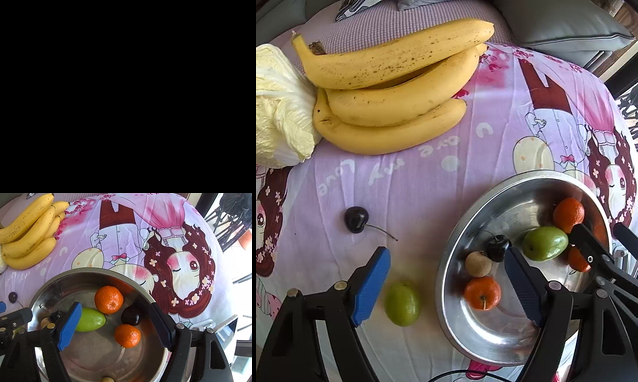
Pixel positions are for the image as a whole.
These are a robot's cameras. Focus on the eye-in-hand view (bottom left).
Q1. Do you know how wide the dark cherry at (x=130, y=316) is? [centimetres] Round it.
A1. Around 3 centimetres

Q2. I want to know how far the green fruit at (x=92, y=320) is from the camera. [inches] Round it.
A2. Around 5 inches

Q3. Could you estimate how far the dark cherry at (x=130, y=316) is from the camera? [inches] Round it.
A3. Around 6 inches

